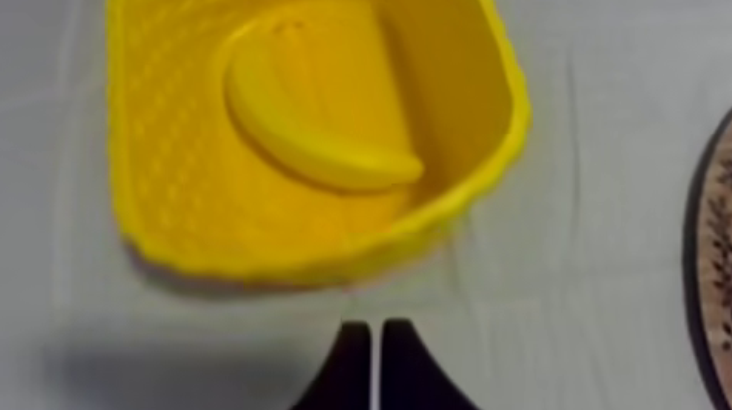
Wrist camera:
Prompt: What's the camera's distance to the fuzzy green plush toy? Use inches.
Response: I can't see the fuzzy green plush toy here.

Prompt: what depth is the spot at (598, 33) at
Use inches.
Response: 16.2 inches.

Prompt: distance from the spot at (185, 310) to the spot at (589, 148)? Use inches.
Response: 11.1 inches.

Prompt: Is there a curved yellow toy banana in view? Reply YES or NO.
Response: YES.

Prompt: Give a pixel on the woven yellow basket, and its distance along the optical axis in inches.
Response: (157, 139), 12.4 inches

